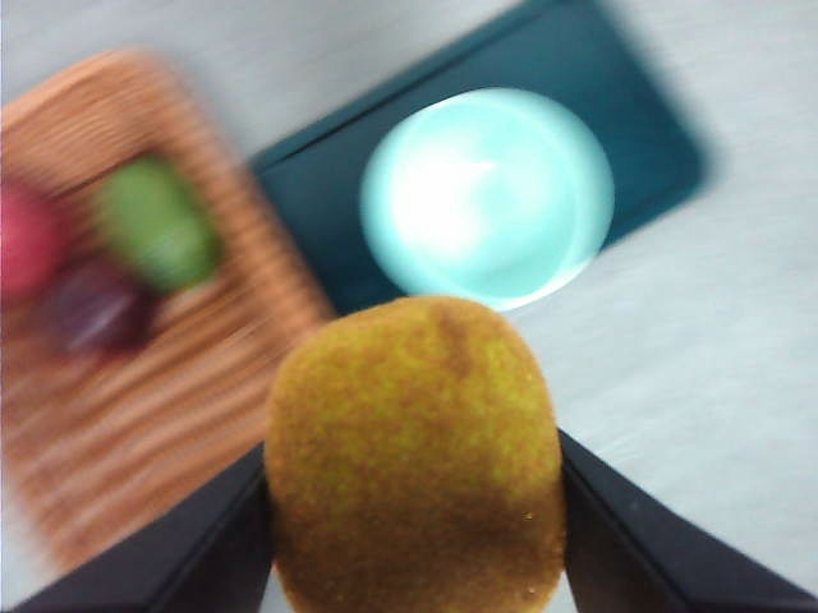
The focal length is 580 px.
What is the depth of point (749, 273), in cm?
36.0
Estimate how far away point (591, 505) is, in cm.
9.2
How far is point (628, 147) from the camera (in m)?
0.37
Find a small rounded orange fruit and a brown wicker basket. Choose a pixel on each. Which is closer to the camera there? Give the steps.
Small rounded orange fruit: at (413, 447), depth ≈ 9.2 cm
Brown wicker basket: at (111, 437), depth ≈ 36.2 cm
Depths: 9.2 < 36.2
Closer to the camera: small rounded orange fruit
